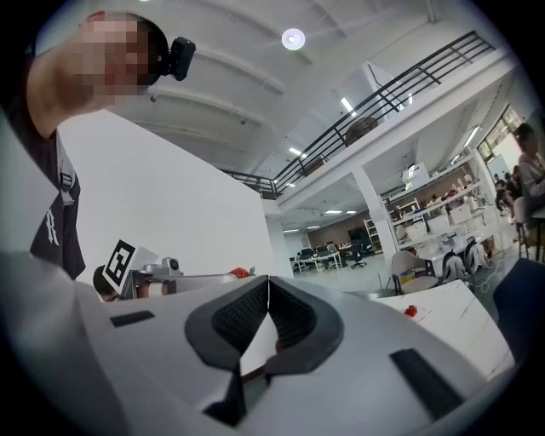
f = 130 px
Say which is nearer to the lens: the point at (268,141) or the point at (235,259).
Of the point at (235,259) and the point at (268,141), the one nearer the lens is the point at (235,259).
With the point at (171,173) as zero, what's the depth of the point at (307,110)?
How much farther the point at (307,110) is than the point at (171,173) from the camera: 2.10 metres.
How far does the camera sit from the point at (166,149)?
The distance from the camera to the point at (166,149) is 1.02 metres.
